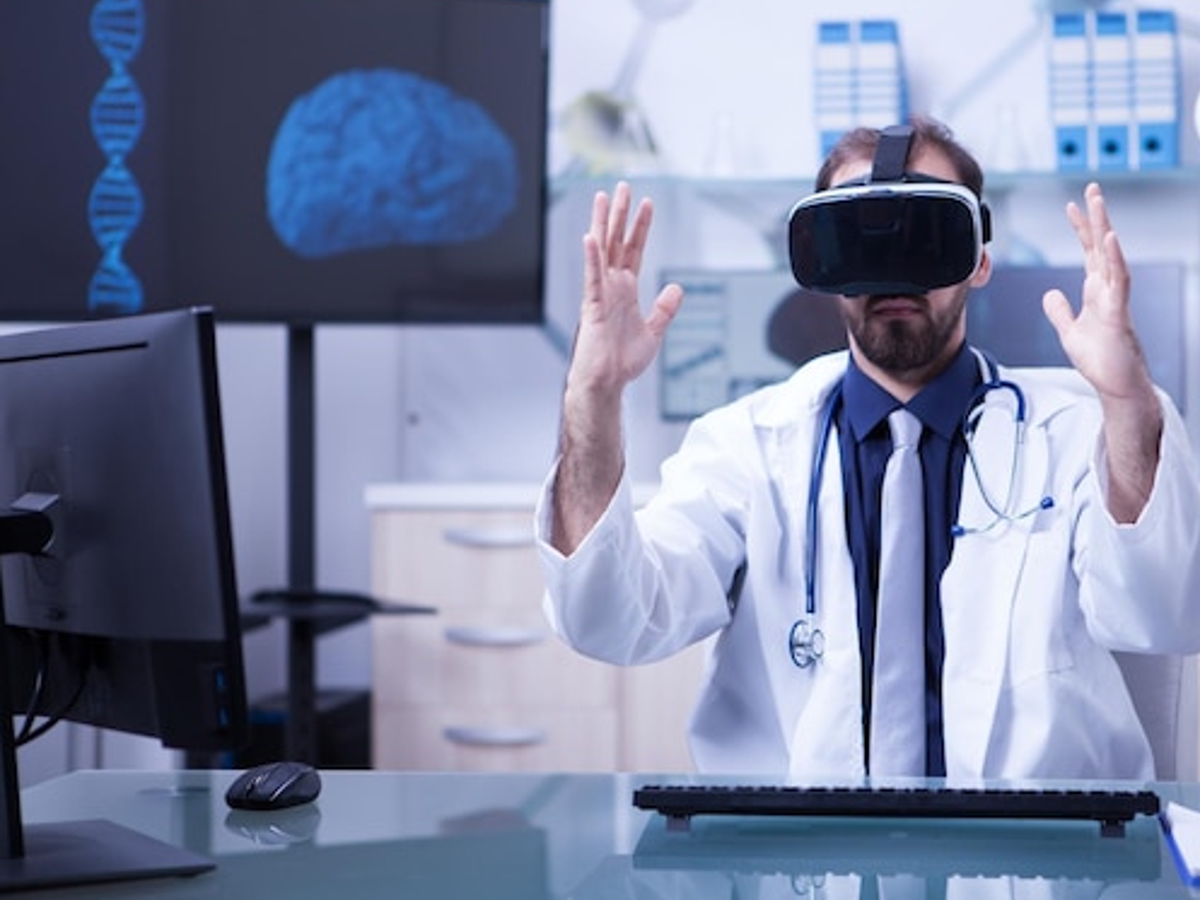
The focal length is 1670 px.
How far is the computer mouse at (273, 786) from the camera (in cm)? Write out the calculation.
Edges: (225, 796), (321, 779)
Actual size ≈ 8.9 cm
Apparent size = √((321 − 225)² + (796 − 779)²) = 97 px
Depth = focal length × actual size / apparent size = 1670 × 8.9 / 97 = 153.2 cm
